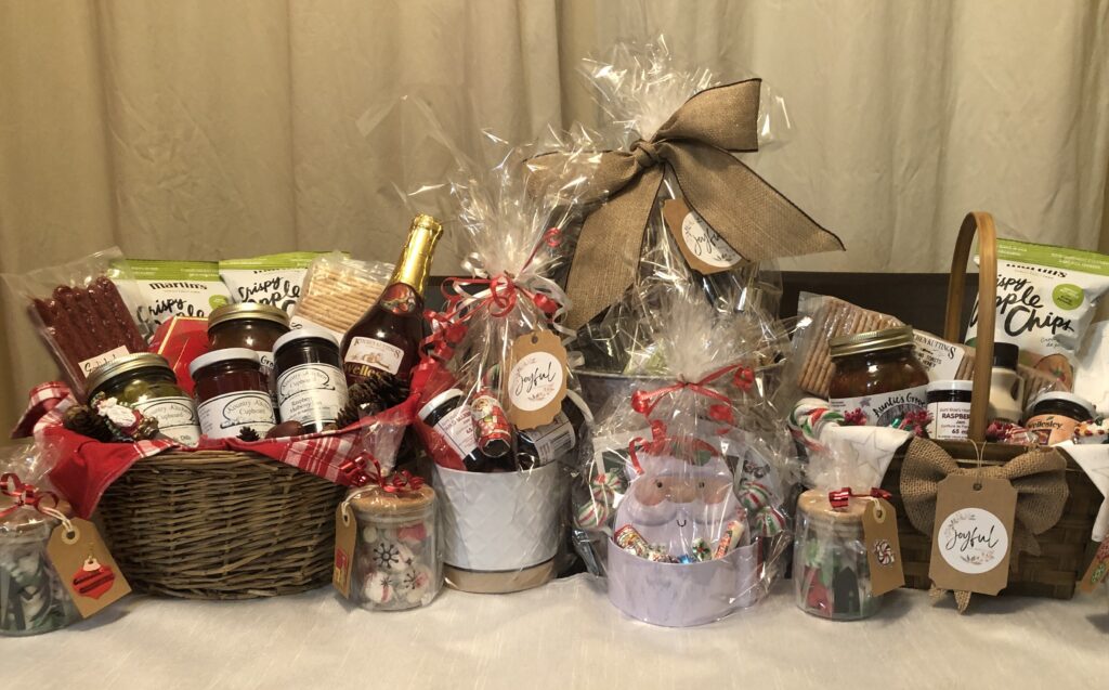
Measured in 3D, the distance from the burlap bow at [700, 187] to the red plaid fabric liner at [117, 458] is 0.67 m.
Measured from the camera, the burlap bow at [700, 187] is 1.46 m away.
Measured from the camera, the clear cellophane wrap at [691, 454] is 1.35 m away.
Looking through the camera, the wicker gift basket at [222, 503] is about 1.32 m away.
Seen from the camera, the champagne bottle lies at a depth of 1.45 m.
